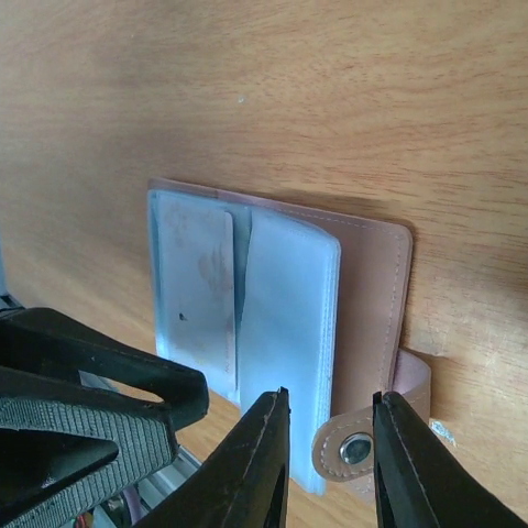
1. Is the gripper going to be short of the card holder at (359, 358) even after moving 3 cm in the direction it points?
Yes.
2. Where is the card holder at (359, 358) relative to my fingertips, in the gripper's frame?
1.0 cm to the right, 2.6 cm down, 5.3 cm forward.
